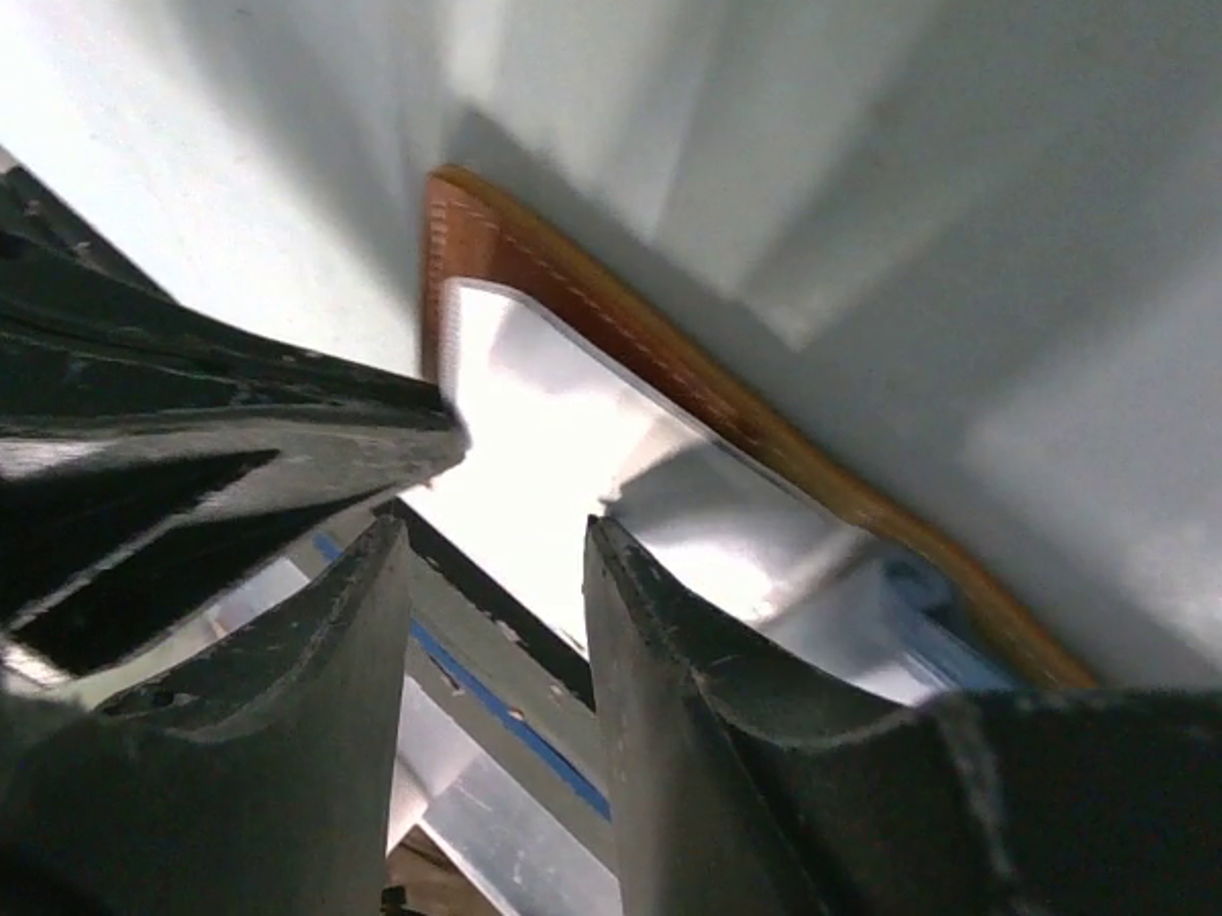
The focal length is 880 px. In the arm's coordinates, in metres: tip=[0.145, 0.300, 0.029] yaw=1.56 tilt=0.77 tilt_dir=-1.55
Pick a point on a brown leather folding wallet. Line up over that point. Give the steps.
Brown leather folding wallet: pixel (494, 243)
Spot straight below the gripper: (552, 481)
Offset right in the image ≈ -0.012 m
Offset up in the image ≈ 0.048 m
Image right, in the arm's axes = (cos(yaw), sin(yaw)) = (cos(1.56), sin(1.56)) = (0.011, 1.000)
Image up, in the arm's axes = (-sin(yaw), cos(yaw)) = (-1.000, 0.011)
Move = offset right × image right + offset up × image up = -0.012 × (0.011, 1.000) + 0.048 × (-1.000, 0.011) = (-0.048, -0.011) m
Goal = tip + move = (0.145, 0.300) + (-0.048, -0.011) = (0.097, 0.289) m
Length of the move = √((-0.048)² + (-0.011)²) = 0.049 m
Already lined up (within 0.02 m)? 0.049 ≥ 0.02, so no
